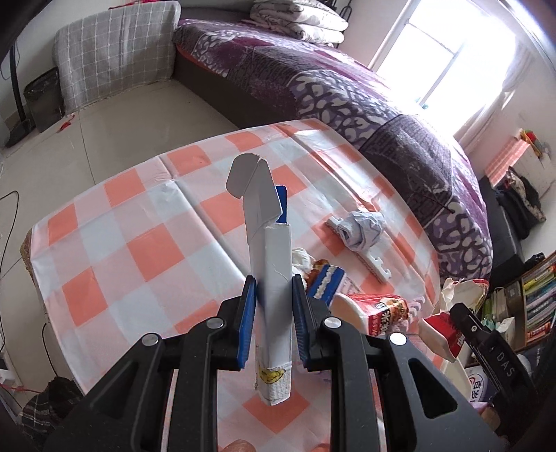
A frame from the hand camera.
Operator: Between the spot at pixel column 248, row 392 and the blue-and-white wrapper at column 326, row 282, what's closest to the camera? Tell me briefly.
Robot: Going with the spot at pixel column 248, row 392.
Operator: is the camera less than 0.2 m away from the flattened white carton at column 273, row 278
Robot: Yes.
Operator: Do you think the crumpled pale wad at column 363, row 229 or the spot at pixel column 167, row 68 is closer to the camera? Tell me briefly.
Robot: The crumpled pale wad at column 363, row 229 sits closer.
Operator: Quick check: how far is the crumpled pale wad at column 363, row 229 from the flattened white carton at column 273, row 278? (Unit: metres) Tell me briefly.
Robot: I'd say 0.206 m.
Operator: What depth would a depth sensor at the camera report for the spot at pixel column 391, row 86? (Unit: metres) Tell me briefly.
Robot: About 1.130 m.
